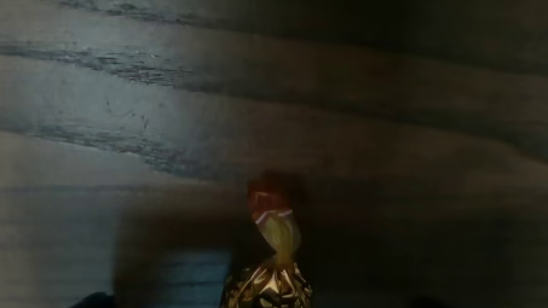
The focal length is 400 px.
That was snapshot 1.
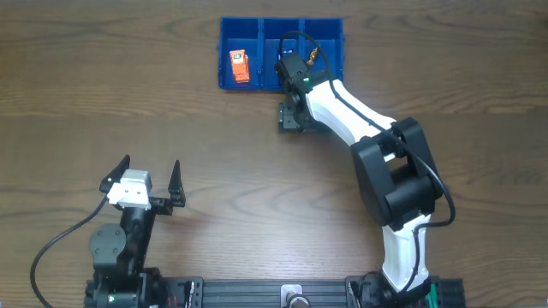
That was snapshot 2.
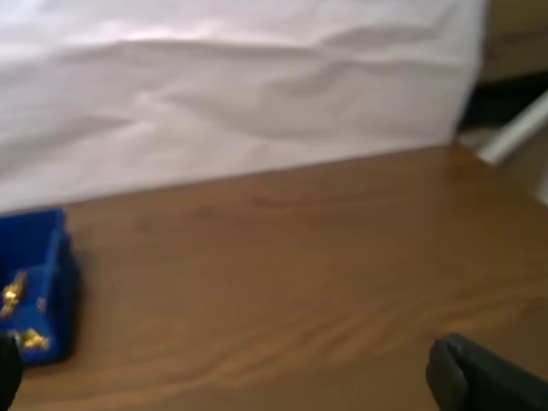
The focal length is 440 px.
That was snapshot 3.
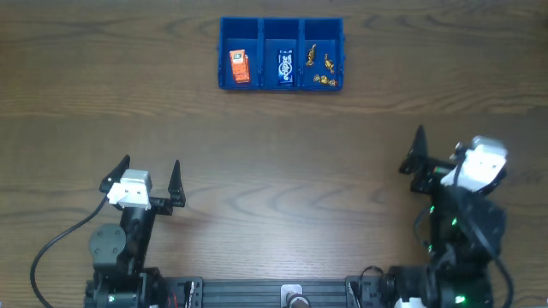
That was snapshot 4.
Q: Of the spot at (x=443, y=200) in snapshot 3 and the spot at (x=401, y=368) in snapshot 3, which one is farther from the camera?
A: The spot at (x=443, y=200) in snapshot 3
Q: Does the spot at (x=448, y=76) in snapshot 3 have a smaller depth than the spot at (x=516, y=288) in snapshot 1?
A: No
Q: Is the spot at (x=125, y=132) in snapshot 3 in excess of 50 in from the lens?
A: No
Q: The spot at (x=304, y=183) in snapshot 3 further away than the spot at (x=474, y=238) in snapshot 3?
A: Yes
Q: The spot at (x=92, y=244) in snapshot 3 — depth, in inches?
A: 21.9 in
